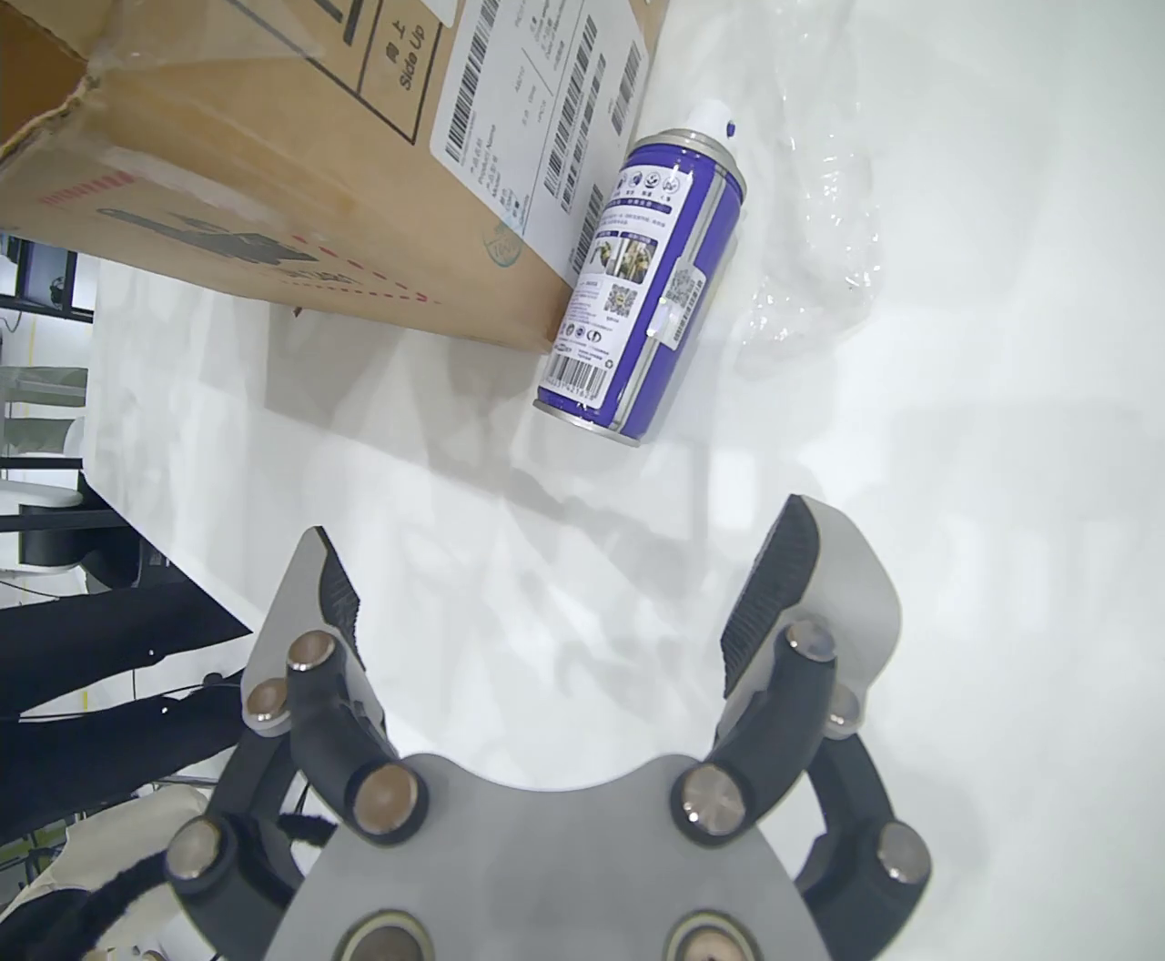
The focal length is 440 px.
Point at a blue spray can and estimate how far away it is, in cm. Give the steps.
Location: (652, 290)
Edge pixels: (589, 429), (705, 134)
Size in the image = √((705 - 589)² + (429 - 134)²) = 317 px
True size ≈ 10.7 cm
Depth = focal length × true size / size in the image = 440 × 10.7 / 317 = 14.9 cm
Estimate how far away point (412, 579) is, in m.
0.25
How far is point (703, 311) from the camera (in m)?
0.17
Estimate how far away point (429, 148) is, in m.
0.11
